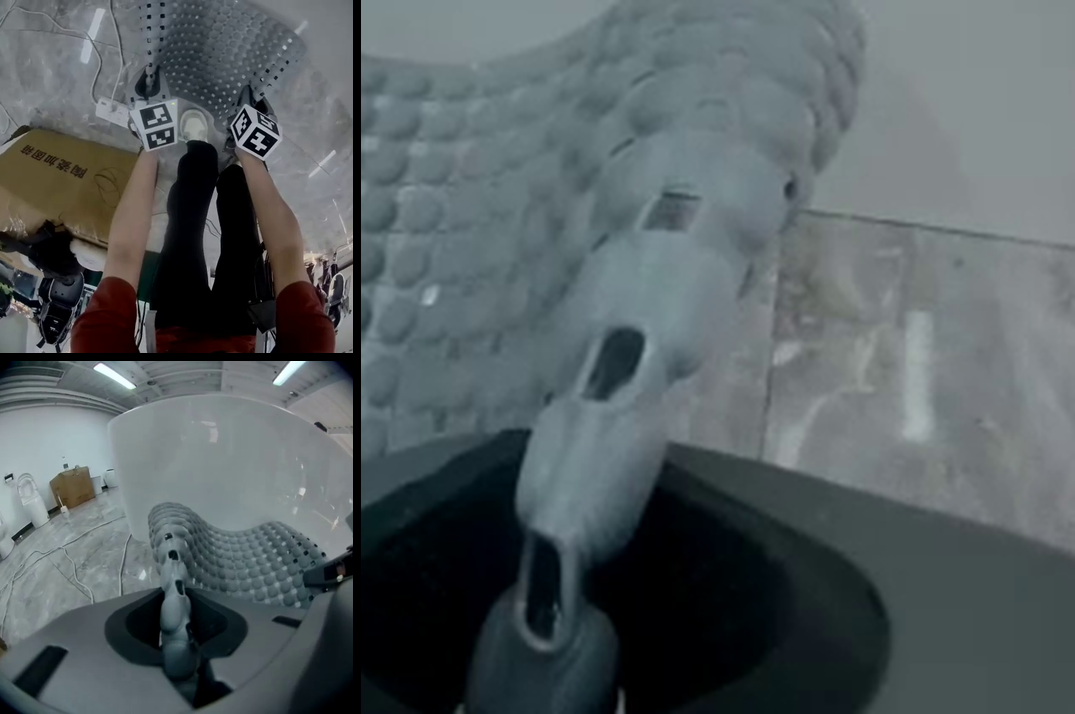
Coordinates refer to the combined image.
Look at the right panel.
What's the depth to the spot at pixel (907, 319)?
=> 0.349m
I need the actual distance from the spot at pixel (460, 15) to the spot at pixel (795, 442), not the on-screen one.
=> 0.318m
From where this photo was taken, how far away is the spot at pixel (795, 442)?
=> 0.313m
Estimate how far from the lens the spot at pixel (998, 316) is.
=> 0.356m
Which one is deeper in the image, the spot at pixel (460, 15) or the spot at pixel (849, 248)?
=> the spot at pixel (849, 248)
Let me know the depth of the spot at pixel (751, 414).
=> 0.314m
